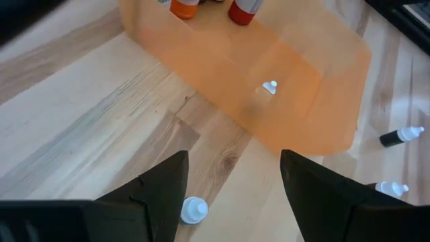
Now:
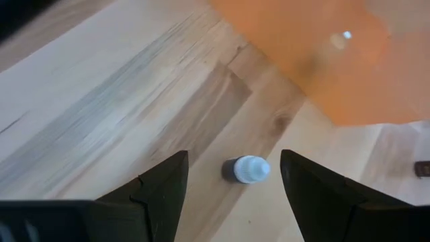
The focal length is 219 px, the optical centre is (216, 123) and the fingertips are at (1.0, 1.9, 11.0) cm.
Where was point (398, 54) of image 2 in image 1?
[328, 93]
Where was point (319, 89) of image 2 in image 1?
[260, 128]
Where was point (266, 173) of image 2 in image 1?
[203, 213]
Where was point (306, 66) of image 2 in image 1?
[246, 110]
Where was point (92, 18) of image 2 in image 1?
[46, 80]
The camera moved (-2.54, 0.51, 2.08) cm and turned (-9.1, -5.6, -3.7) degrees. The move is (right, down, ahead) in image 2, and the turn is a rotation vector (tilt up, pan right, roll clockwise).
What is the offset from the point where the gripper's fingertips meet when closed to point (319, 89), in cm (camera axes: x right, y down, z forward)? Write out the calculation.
Same point in image 1: (260, 128)
Lens distortion: small
Corrected for the turn = (260, 128) rotated by (9.1, 5.6, 3.7) degrees = (284, 96)
Shift in x = 284 - 319 = -35 px
Pixels from centre = 284 - 216 = 68 px
Depth = (focal length × move right - pixels from centre × move ahead) / shift = (219 × (-2.54) - 68 × 2.08) / (-35) = (-556.26 - 141.44) / (-35) = -697.7 / (-35) = 19.9 cm
Right of the camera = (x - centre x) × depth / focal length = (319 - 216) × 19.9 / 219 = 9.4 cm
Down from the camera = (y - centre y) × depth / focal length = (89 - 123) × 19.9 / 219 = -3.1 cm
Offset = (right, down, depth) - fingertips = (9.4, -3.1, 19.9) - (1.0, 1.9, 11.0) = (8.4, -5.0, 8.9) cm
Between the fingers? no
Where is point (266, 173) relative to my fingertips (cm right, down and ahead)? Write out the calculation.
Same point in image 1: (203, 213)
Lens distortion: small
Corrected for the turn = (203, 213) rotated by (9.1, 5.6, 3.7) degrees = (220, 174)
Shift in x = 220 - 266 = -46 px
Pixels from centre = 220 - 216 = 4 px
Depth = (focal length × move right - pixels from centre × move ahead) / shift = (219 × (-2.54) - 4 × 2.08) / (-46) = (-556.26 - 8.32) / (-46) = -564.58 / (-46) = 12.3 cm
Right of the camera = (x - centre x) × depth / focal length = (266 - 216) × 12.3 / 219 = 2.8 cm
Down from the camera = (y - centre y) × depth / focal length = (173 - 123) × 12.3 / 219 = 2.8 cm
Offset = (right, down, depth) - fingertips = (2.8, 2.8, 12.3) - (1.0, 1.9, 11.0) = (1.8, 0.9, 1.3) cm
Between the fingers? maybe
